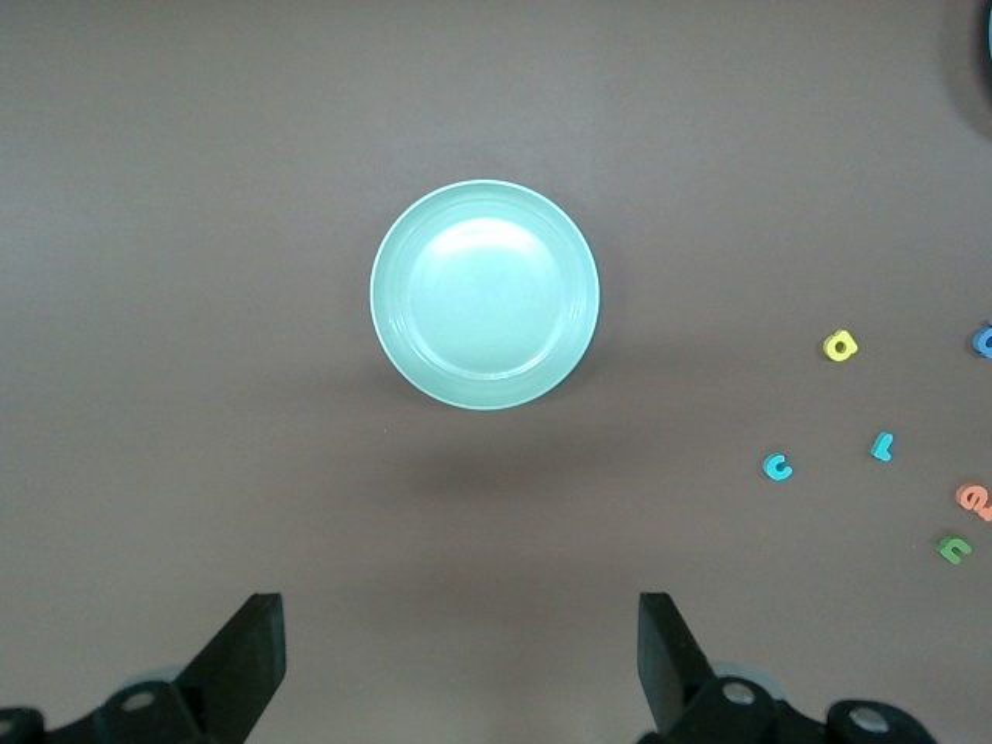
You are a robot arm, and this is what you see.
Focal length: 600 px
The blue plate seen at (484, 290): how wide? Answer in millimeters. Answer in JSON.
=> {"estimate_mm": 197}
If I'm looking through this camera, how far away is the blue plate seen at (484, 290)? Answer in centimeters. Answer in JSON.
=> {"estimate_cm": 53.4}
